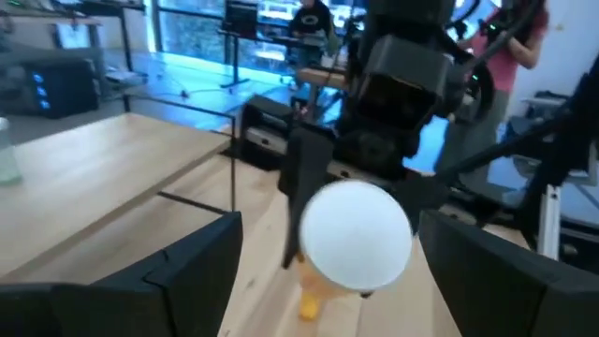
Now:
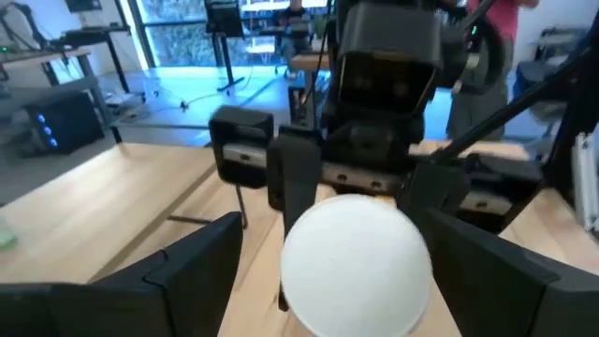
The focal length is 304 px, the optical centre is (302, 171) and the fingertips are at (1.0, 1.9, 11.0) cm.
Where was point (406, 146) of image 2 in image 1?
[400, 159]
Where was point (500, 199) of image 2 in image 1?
[468, 215]
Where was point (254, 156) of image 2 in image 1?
[273, 142]
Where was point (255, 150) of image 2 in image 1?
[275, 137]
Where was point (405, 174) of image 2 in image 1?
[396, 181]
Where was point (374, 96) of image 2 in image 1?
[384, 112]
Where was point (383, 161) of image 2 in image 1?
[381, 166]
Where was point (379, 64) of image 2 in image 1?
[394, 86]
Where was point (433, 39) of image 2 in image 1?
[440, 75]
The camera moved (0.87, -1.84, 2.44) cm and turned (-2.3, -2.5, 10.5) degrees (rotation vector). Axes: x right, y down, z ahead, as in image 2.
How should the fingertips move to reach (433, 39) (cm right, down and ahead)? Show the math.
In image 1: (440, 75)
Lens distortion: small
With the camera's turn undone = (440, 75) rotated by (2.3, 2.5, -10.5) degrees = (437, 34)
Shift in y = 34 − 39 = -5 px, too small to triangulate
Estimated depth ≈ 13.8 cm
Right of the camera = (x − centre x) × depth / focal length = (433 − 302) × 13.8 / 304 = 5.9 cm
Down from the camera = (y − centre y) × depth / focal length = (39 − 171) × 13.8 / 304 = -6.0 cm
Offset = (right, down, depth) − fingertips = (5.9, -6.0, 13.8) − (1.0, 1.9, 11.0) = (4.9, -7.9, 2.8) cm
Between the fingers? no
